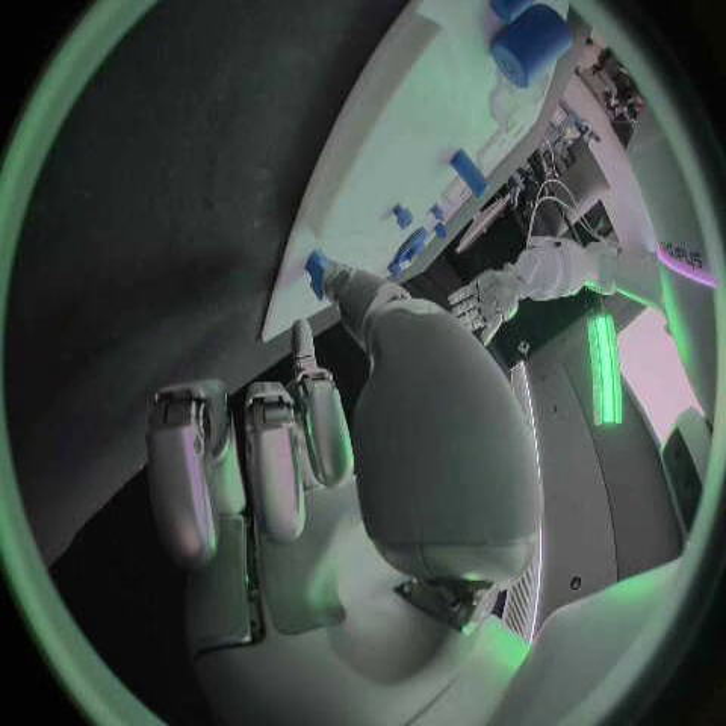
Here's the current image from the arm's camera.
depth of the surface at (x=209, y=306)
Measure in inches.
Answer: About 4.1 inches from the camera.
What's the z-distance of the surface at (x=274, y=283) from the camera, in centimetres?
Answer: About 14.1 centimetres.
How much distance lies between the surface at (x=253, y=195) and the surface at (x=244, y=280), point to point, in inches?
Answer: Approximately 2.0 inches.
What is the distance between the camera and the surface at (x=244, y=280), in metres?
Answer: Around 0.113 metres.
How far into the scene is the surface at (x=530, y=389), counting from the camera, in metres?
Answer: It's about 2.007 metres away.
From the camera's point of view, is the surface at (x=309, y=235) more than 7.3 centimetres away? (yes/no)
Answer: yes
